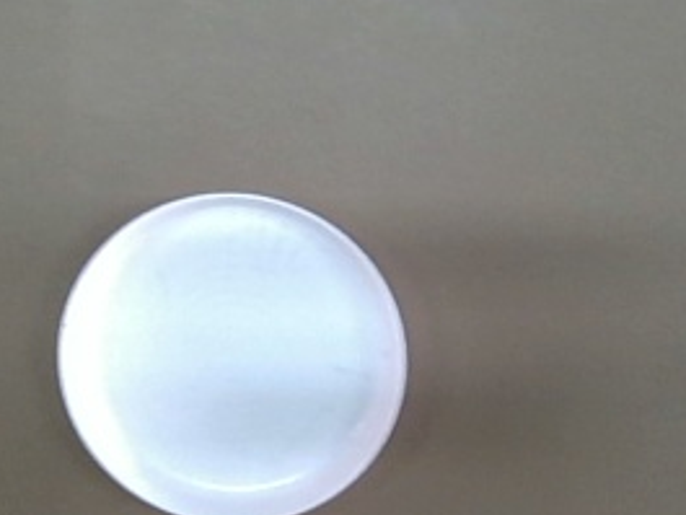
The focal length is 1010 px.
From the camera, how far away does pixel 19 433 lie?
55.7 centimetres

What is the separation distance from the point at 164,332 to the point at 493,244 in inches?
7.25

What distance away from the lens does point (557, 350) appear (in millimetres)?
554

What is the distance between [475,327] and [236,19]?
20.7cm

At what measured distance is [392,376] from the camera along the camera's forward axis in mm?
541

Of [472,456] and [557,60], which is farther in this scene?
[472,456]

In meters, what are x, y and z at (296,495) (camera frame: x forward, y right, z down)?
(0.551, -0.026, 0.132)

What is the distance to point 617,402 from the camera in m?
0.56

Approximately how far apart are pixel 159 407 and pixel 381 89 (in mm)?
211

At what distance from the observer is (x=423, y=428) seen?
0.56 metres

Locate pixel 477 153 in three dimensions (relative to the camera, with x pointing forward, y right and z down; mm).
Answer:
(535, 70, -54)

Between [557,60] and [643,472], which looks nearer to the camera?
[557,60]

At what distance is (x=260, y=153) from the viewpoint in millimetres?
533

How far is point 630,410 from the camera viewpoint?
56.0 centimetres

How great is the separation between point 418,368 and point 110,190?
0.19 m

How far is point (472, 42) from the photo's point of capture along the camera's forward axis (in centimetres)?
52.6

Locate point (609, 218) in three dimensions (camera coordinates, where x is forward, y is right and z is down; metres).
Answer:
(0.542, 0.141, -0.020)

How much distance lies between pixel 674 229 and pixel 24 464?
382 millimetres

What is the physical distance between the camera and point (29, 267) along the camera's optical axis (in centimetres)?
54.1

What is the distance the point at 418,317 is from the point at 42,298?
8.13 inches
